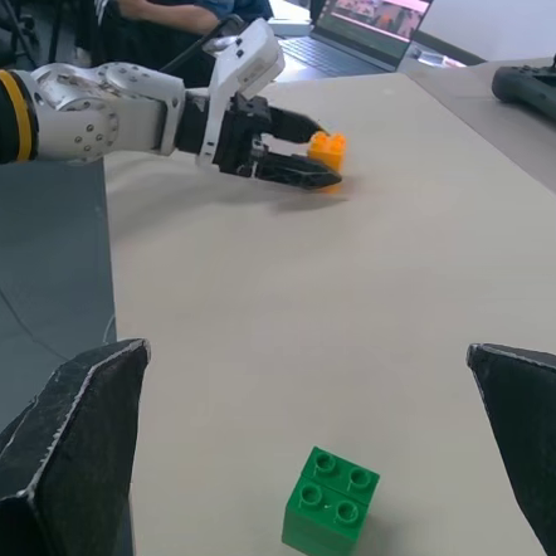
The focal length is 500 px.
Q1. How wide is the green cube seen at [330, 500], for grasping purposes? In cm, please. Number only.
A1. 3.1

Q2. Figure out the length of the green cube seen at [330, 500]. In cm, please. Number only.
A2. 4.4

